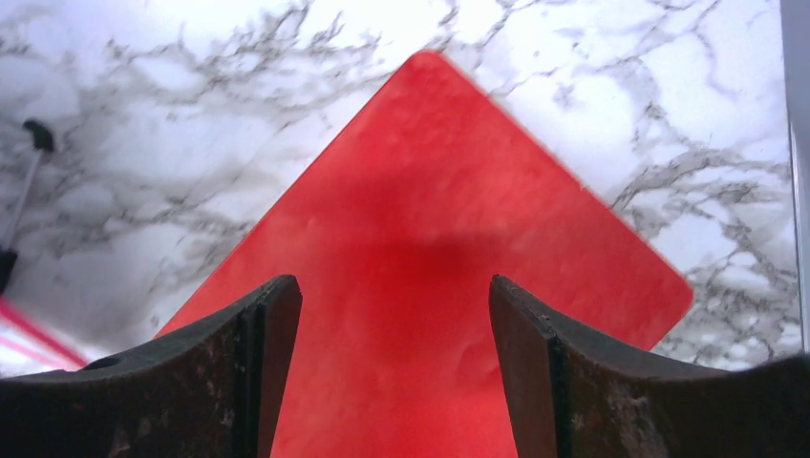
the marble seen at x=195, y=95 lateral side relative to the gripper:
left
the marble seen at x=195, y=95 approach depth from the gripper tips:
18.4 centimeters
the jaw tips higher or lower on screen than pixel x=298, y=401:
higher
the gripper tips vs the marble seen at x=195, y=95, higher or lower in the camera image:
lower
